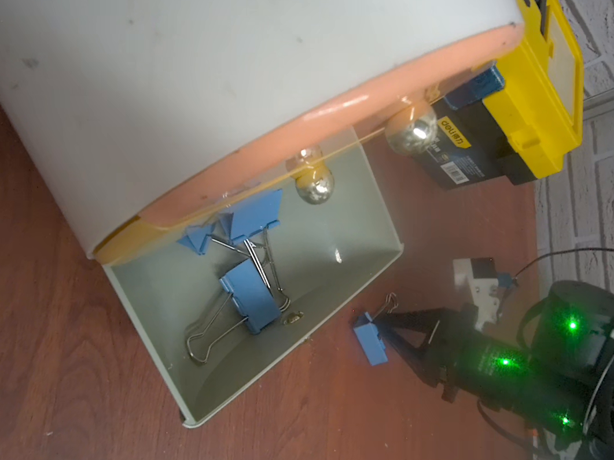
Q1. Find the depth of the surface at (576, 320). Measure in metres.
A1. 0.301

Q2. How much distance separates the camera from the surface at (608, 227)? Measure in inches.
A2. 27.0

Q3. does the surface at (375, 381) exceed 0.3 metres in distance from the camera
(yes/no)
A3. yes

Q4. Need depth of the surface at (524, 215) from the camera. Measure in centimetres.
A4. 73.5

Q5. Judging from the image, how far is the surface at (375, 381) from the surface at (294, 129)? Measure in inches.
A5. 14.7

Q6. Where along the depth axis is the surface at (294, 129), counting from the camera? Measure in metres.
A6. 0.109

